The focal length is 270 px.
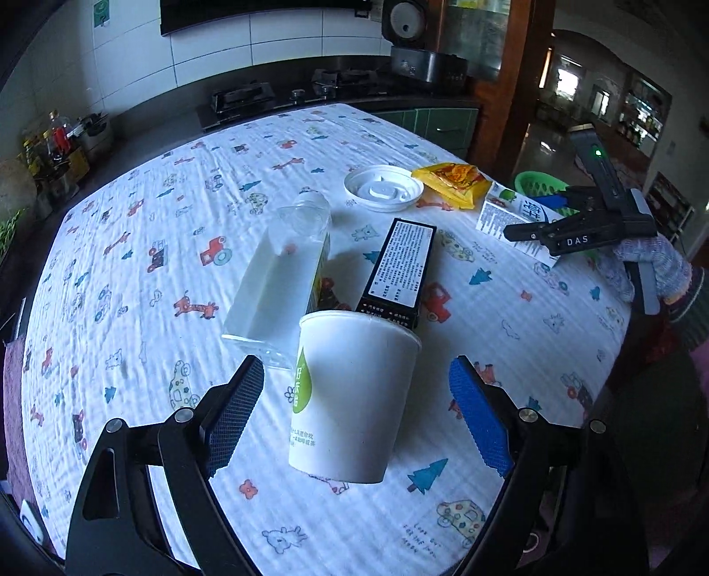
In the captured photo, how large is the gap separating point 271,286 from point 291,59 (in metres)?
1.186

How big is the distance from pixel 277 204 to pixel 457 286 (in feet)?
0.724

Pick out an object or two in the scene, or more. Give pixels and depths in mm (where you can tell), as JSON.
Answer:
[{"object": "yellow snack packet", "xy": [452, 180], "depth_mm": 303}, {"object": "desk", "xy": [133, 248], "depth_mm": 263}, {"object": "round white plastic lid", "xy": [383, 188], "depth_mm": 320}, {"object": "clear plastic bottle", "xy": [284, 275]}, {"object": "green drop logo", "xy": [303, 387], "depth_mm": 128}]

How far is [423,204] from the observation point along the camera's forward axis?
31.9 centimetres

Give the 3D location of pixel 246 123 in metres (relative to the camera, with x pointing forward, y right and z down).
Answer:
(0.530, -0.264, -0.387)

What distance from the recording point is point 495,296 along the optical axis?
0.768 feet

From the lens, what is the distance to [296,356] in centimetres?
16.9

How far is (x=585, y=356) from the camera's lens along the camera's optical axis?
0.627ft

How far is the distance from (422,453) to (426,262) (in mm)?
152

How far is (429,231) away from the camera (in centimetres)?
25.4

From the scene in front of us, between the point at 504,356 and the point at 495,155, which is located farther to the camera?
the point at 495,155

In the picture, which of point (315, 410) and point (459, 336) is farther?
point (459, 336)

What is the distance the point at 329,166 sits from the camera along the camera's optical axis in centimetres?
36.9

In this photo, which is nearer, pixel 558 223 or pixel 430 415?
pixel 430 415

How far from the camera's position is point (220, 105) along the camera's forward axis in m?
0.649

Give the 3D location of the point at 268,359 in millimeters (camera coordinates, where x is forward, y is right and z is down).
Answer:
(176, -61, 50)

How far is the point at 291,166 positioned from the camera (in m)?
0.369

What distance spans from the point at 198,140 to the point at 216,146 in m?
0.105
